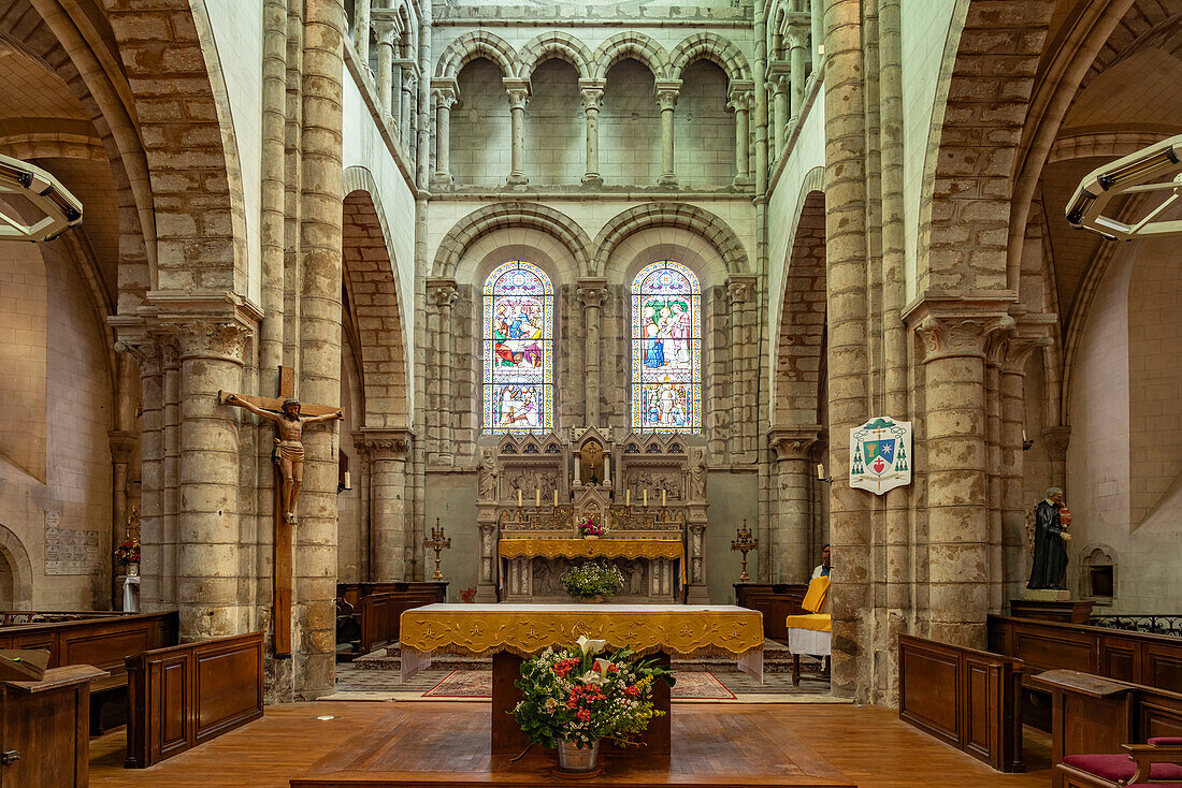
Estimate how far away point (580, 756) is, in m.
6.883
